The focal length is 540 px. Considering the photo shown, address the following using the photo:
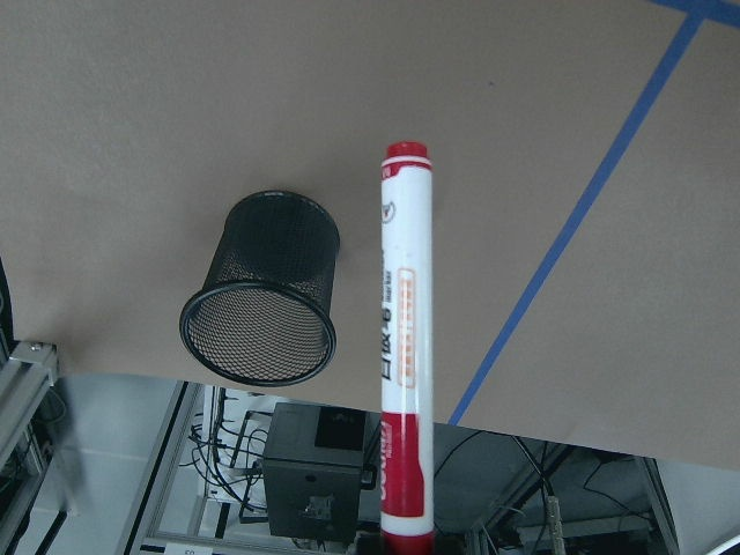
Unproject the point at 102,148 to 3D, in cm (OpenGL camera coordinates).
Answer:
(-17.3, 8.5, -34.7)

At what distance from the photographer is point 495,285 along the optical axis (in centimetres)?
41.6

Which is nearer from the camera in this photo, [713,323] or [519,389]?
[713,323]

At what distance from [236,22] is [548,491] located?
111.4 cm

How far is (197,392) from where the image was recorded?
118.9 cm

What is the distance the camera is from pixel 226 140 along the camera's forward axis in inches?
13.42

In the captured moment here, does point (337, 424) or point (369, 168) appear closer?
point (369, 168)

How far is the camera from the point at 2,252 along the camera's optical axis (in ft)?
1.321

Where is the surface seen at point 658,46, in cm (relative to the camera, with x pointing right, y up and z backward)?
(16.0, 12.9, -29.7)

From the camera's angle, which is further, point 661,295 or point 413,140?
point 661,295

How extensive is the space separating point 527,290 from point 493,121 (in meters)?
0.147

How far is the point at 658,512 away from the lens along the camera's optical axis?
1.243 m

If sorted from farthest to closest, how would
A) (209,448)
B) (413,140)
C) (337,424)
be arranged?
(209,448)
(337,424)
(413,140)

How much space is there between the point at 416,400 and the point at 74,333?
1.379 feet

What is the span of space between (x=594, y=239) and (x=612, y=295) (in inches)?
2.39

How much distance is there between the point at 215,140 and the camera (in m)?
0.341

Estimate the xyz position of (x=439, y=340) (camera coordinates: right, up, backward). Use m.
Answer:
(0.060, -0.052, -0.458)

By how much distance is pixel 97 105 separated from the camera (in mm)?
328

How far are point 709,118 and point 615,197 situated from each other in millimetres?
69

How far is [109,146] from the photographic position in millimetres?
346

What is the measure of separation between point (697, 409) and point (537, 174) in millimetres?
326

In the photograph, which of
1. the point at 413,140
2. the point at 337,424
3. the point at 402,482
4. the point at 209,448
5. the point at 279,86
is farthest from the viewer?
the point at 209,448

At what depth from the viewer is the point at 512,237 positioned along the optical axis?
1.266ft
